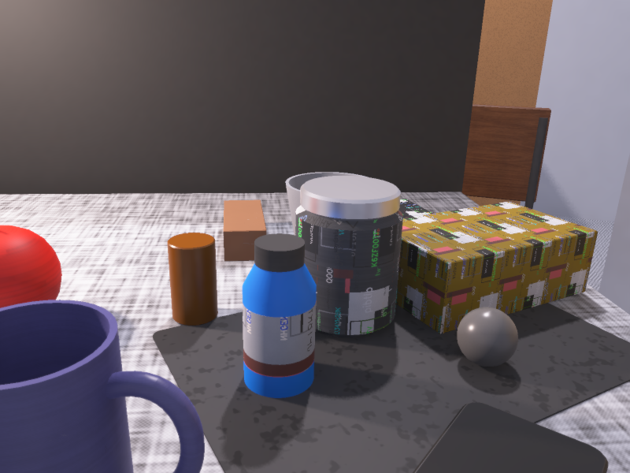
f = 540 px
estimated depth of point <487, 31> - 202.9 centimeters
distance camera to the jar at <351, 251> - 37.4 centimeters
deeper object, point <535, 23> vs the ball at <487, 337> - point <535, 23>
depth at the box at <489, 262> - 41.3 centimeters
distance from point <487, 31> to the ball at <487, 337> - 194.3 centimeters
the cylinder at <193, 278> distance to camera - 40.1 centimeters
